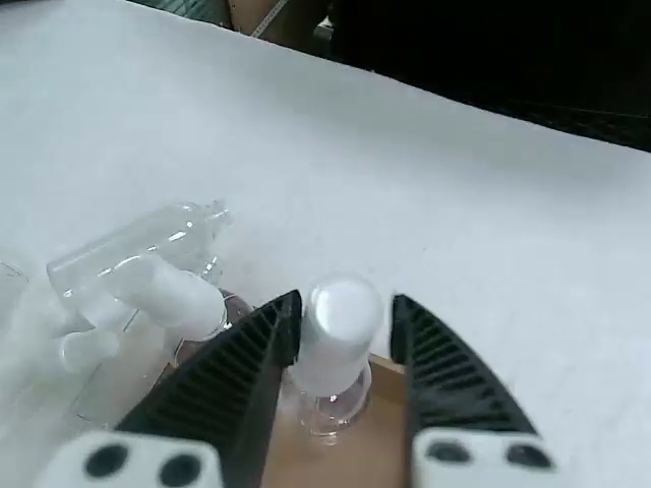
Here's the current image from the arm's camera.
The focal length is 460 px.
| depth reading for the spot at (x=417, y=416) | 3.4 inches. |
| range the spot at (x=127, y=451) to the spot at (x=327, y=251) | 10.0 inches. |
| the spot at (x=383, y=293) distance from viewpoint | 12.1 inches. |
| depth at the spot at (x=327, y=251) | 12.7 inches. |
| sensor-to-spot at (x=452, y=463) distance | 2.9 inches. |
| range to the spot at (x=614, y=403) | 10.6 inches. |
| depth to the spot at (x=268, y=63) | 16.7 inches. |
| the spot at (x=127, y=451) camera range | 2.9 inches. |
